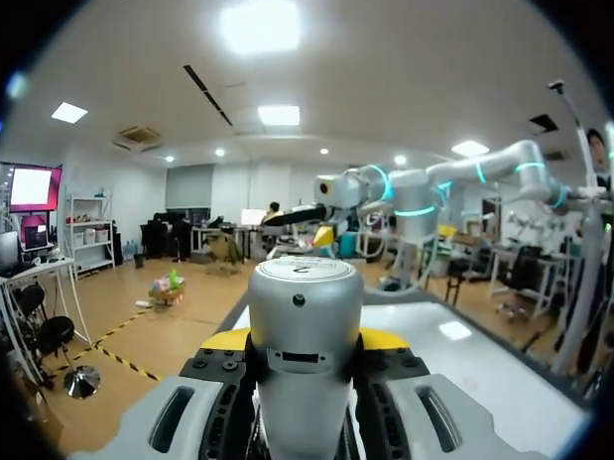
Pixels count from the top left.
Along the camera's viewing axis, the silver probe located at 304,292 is 72 mm out.
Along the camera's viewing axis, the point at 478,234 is 3137 mm out.
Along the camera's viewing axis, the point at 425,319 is 459 mm out.
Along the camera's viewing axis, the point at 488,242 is 3113 mm out.
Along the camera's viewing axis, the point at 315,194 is 452 mm out.
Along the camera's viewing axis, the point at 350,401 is 221 mm out.
